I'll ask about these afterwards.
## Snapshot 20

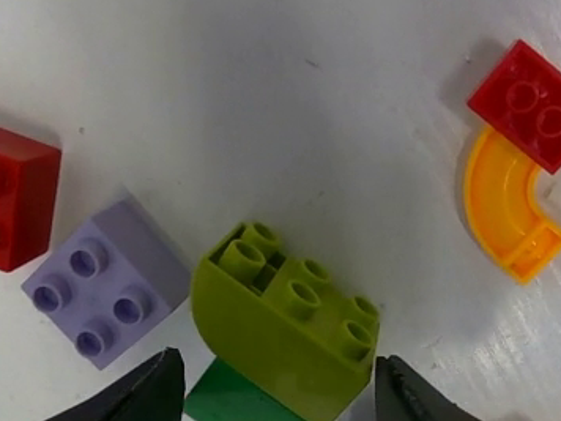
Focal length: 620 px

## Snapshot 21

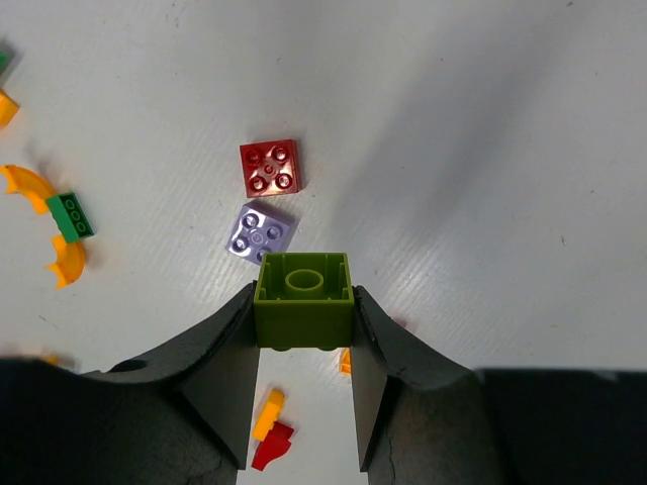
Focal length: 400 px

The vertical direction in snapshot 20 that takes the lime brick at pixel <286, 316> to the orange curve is up.
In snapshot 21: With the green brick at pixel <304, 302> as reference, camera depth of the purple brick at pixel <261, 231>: farther.
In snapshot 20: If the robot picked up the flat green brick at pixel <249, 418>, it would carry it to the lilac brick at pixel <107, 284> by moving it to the left in the frame.
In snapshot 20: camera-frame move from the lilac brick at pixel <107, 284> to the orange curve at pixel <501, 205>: 9.7cm to the right, 1.8cm up and 1.4cm back
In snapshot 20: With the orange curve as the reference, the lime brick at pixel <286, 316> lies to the left in the picture.
